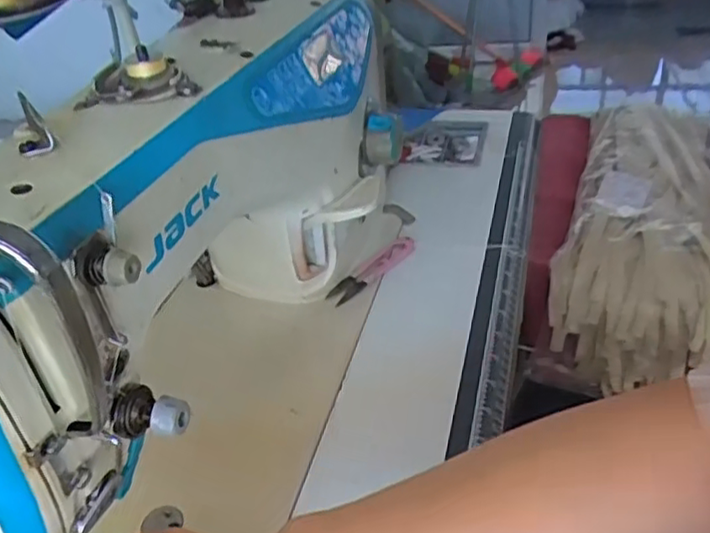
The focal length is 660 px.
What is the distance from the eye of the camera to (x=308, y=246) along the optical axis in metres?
0.52

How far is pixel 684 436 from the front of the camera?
295 millimetres

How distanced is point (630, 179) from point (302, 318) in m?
0.58

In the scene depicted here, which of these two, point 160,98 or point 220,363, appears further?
point 220,363

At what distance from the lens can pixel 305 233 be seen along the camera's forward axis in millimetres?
511

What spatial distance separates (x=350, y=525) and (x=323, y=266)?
0.897 feet

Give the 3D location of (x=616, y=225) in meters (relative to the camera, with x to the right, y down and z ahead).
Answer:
(0.333, -0.052, 0.849)

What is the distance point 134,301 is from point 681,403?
258 mm

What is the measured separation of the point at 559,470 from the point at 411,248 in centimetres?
31.2

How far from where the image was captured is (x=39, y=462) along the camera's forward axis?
0.865 ft

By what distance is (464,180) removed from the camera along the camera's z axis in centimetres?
70.3

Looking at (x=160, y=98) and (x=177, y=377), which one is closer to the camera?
(x=160, y=98)

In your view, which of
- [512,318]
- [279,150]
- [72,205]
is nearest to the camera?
[72,205]

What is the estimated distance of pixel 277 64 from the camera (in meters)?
0.42

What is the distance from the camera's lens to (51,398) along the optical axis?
27.2cm

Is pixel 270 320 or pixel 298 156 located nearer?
pixel 298 156

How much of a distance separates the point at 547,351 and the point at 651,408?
575 millimetres

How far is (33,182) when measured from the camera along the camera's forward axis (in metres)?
0.28

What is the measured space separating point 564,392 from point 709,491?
0.56 metres

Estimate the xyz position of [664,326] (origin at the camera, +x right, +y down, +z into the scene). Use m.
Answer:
(0.360, 0.070, 0.776)

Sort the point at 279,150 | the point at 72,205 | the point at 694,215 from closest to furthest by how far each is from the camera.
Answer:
the point at 72,205, the point at 279,150, the point at 694,215

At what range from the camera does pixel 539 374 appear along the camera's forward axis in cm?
88.7

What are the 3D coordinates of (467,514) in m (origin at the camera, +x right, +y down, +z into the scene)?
(0.049, 0.109, 0.292)
